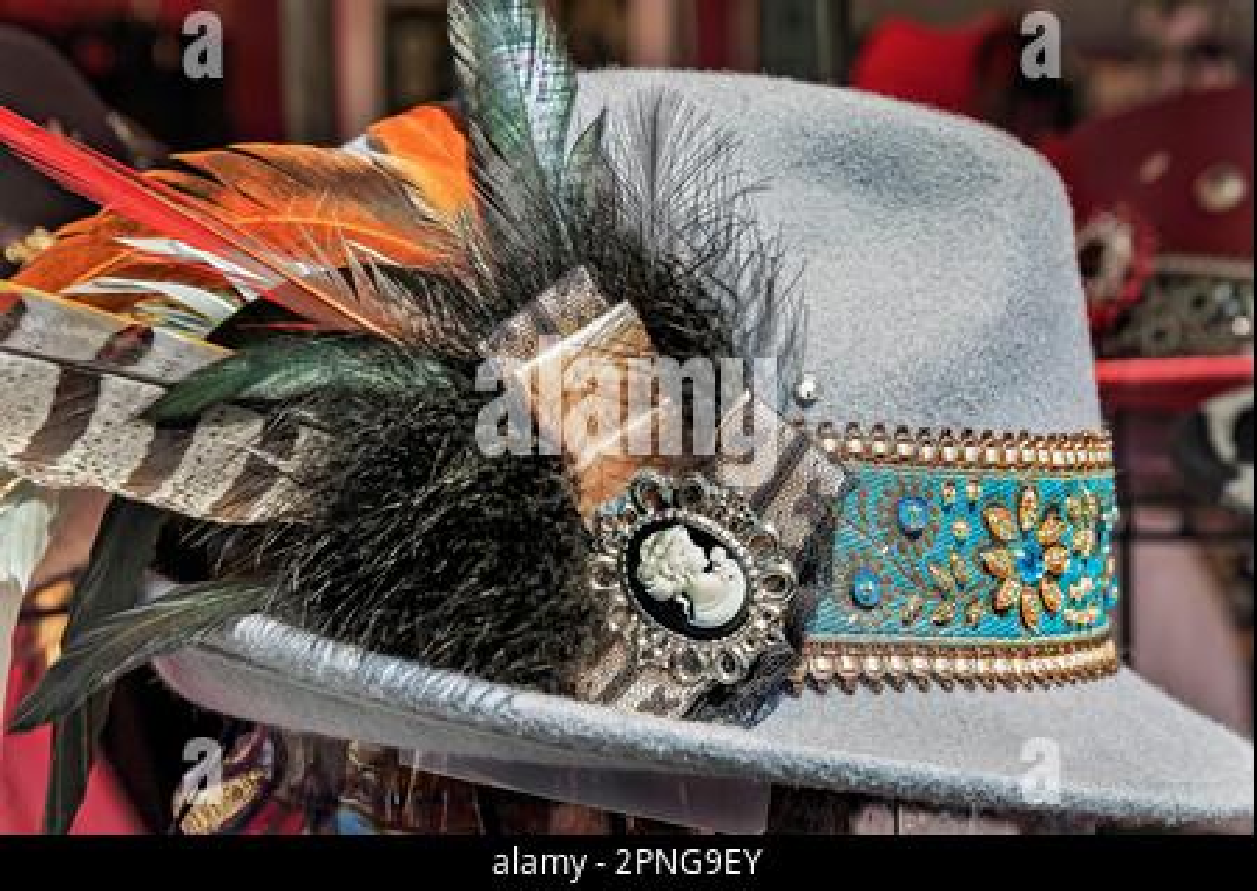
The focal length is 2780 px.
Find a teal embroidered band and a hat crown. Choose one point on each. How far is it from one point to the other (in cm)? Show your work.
Teal embroidered band: pixel (967, 562), depth ~ 53.2 cm
Hat crown: pixel (906, 249), depth ~ 53.7 cm
Difference in the image plane ~ 6.1 cm
Depth difference = 53.7 - 53.2 = 0.5 cm
Straight-line distance = sqrt(difference in the image plane**2 + depth difference**2) = sqrt(6.1**2 + 0.5**2) = 6.1 cm
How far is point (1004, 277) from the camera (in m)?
0.55
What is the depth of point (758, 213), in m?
0.53
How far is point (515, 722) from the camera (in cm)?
49.3
